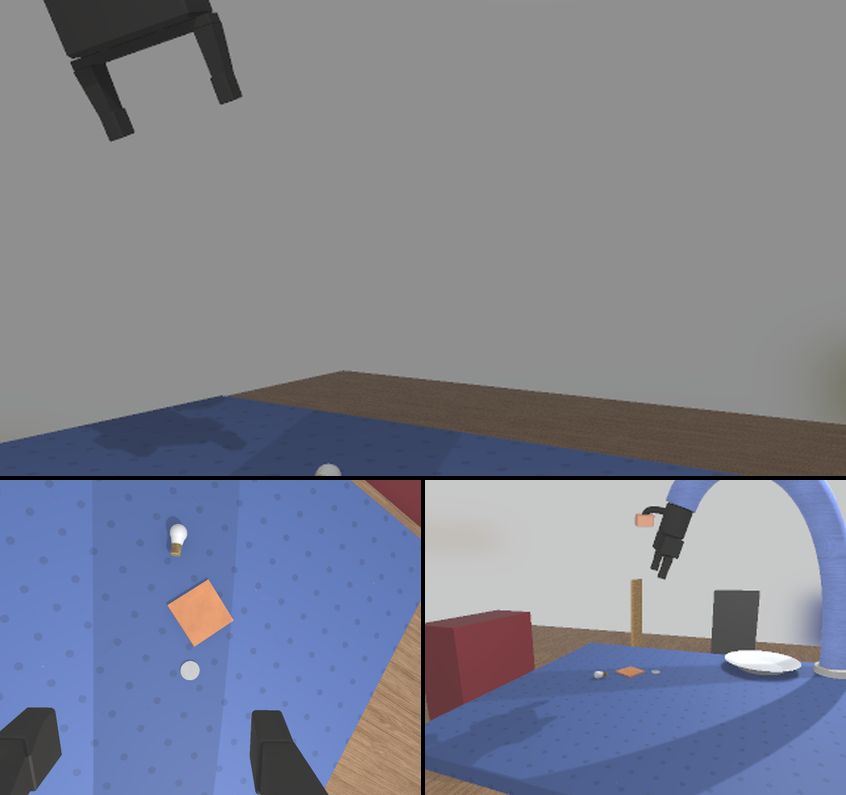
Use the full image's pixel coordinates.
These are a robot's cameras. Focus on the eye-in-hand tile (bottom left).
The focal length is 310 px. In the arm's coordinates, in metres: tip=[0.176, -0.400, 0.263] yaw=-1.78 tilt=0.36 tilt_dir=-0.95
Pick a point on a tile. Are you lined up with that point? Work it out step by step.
Tile: at (200, 612)
Spot straight below the gripper: (140, 659)
Gap right in the image ≈ 0.067 m
Gap up in the image ≈ 0.053 m
Image right, in the arm's axes = (cos(yaw), sin(yaw)) = (cos(-1.78), sin(-1.78)) = (-0.208, -0.978)
Image up, in the arm's axes = (-sin(yaw), cos(yaw)) = (0.978, -0.208)
Move = gap right · image right + gap up · image up = 0.067 · (-0.208, -0.978) + 0.053 · (0.978, -0.208) = (0.038, -0.077) m
New position = tip + move = (0.176, -0.400) + (0.038, -0.077) = (0.214, -0.477) m
Length of the move = √(0.038² + (-0.077)²) = 0.086 m
Lined up (within 0.02 m)? 0.086 ≥ 0.02, so no
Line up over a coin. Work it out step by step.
Coin: at (189, 670)
Spot straight below the gripper: (140, 659)
Gap right in the image ≈ 0.056 m
Gap up in the image ≈ -0.014 m
Image right, in the arm's axes = (cos(yaw), sin(yaw)) = (cos(-1.78), sin(-1.78)) = (-0.208, -0.978)
Image up, in the arm's axes = (-sin(yaw), cos(yaw)) = (0.978, -0.208)
Move = gap right · image right + gap up · image up = 0.056 · (-0.208, -0.978) + (-0.014) · (0.978, -0.208) = (-0.025, -0.052) m
New position = tip + move = (0.176, -0.400) + (-0.025, -0.052) = (0.151, -0.452) m
Length of the move = √((-0.025)² + (-0.052)²) = 0.058 m
Lined up before moving (within 0.02 m)? 0.058 ≥ 0.02, so no
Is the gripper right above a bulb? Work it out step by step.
Bulb: at (178, 538)
Spot straight below the gripper: (140, 659)
Gap right in the image ≈ 0.040 m
Gap up in the image ≈ 0.132 m
Image right, in the arm's axes = (cos(yaw), sin(yaw)) = (cos(-1.78), sin(-1.78)) = (-0.208, -0.978)
Image up, in the arm's axes = (-sin(yaw), cos(yaw)) = (0.978, -0.208)
Move = gap right · image right + gap up · image up = 0.040 · (-0.208, -0.978) + 0.132 · (0.978, -0.208) = (0.121, -0.067) m
New position = tip + move = (0.176, -0.400) + (0.121, -0.067) = (0.297, -0.467) m
Length of the move = √(0.121² + (-0.067)²) = 0.138 m
Lined up (within 0.02 m)? 0.138 ≥ 0.02, so no
